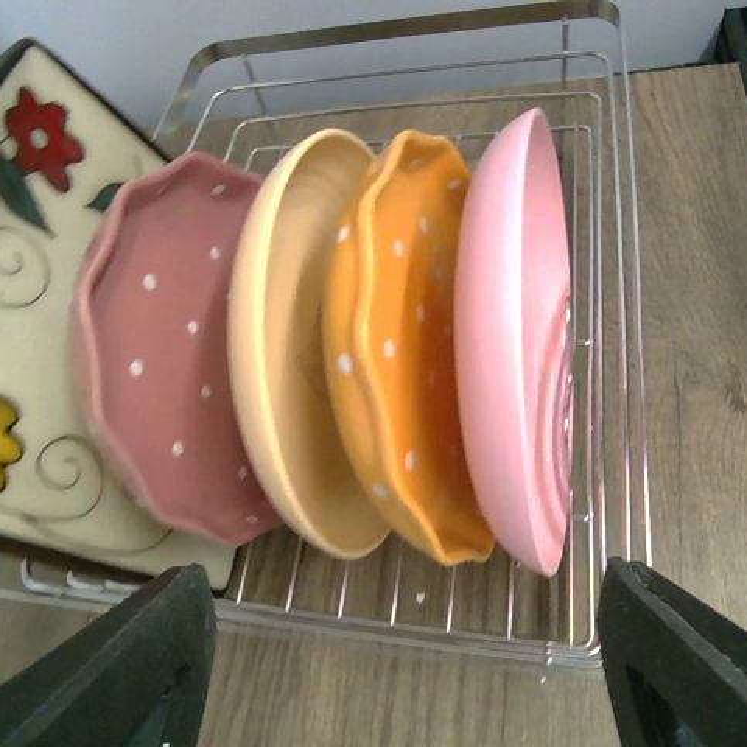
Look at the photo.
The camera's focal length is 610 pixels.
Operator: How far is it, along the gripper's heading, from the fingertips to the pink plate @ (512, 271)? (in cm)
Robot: approximately 11.3 centimeters
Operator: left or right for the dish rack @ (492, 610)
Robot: right
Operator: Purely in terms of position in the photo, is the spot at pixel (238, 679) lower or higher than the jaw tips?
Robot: lower
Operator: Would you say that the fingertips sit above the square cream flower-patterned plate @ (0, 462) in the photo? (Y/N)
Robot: N
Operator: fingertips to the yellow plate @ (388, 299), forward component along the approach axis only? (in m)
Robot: approximately 0.168 meters
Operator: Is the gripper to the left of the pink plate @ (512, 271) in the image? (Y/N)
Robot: Y
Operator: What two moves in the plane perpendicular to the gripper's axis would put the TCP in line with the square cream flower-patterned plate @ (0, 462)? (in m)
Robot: 0.169 meters left, then 0.067 meters down
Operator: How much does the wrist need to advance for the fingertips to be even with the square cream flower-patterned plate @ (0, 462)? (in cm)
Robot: approximately 14.3 centimeters
